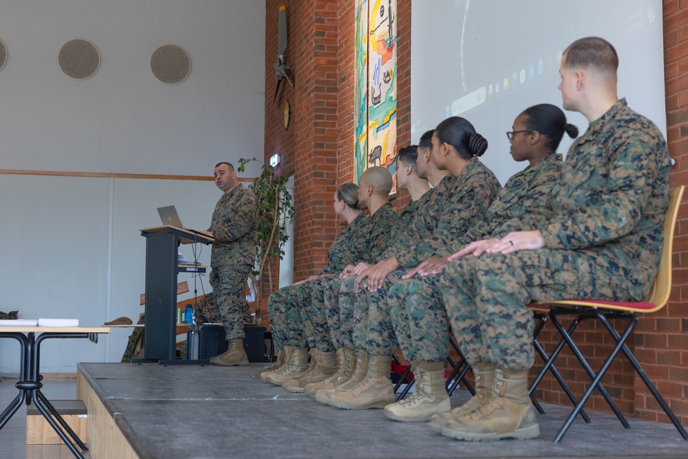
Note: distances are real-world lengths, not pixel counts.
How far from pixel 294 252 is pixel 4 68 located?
14.5 feet

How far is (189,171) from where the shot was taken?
31.9ft

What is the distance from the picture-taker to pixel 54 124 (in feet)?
30.7

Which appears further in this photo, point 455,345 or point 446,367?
point 446,367

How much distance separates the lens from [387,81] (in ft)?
19.7

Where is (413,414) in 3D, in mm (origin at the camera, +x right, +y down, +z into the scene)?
(231, 618, 2545)

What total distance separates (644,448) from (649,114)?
1.29 meters

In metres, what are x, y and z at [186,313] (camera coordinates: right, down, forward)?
(-1.61, 0.86, 7.77)

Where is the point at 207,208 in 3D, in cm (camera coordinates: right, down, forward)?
(-176, -27, 980)

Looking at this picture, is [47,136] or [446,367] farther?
[47,136]

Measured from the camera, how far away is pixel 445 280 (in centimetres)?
237

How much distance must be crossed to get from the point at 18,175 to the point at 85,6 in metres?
2.26

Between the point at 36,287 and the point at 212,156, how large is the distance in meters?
2.68

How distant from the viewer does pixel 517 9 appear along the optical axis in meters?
3.79

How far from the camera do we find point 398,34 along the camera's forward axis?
5.61m

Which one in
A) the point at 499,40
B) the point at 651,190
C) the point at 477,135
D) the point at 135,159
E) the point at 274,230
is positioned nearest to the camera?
the point at 651,190

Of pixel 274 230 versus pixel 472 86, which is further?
pixel 274 230

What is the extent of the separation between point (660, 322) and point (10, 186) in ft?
27.4

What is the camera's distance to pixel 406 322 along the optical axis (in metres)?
2.72

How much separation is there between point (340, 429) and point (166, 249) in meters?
3.50

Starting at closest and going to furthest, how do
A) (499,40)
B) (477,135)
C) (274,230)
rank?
1. (477,135)
2. (499,40)
3. (274,230)

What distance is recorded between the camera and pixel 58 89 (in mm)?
9406

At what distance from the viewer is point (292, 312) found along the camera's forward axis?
13.7ft
